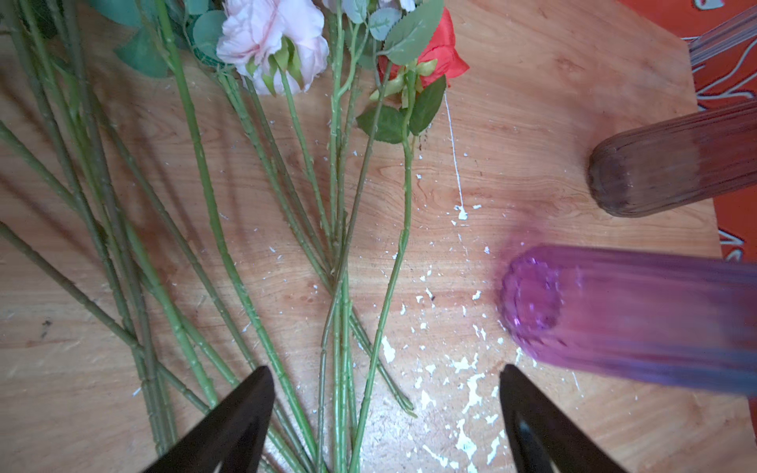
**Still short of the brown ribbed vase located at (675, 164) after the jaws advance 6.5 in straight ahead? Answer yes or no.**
Yes

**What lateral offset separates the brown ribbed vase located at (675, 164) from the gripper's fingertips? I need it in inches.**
12.5 to the right

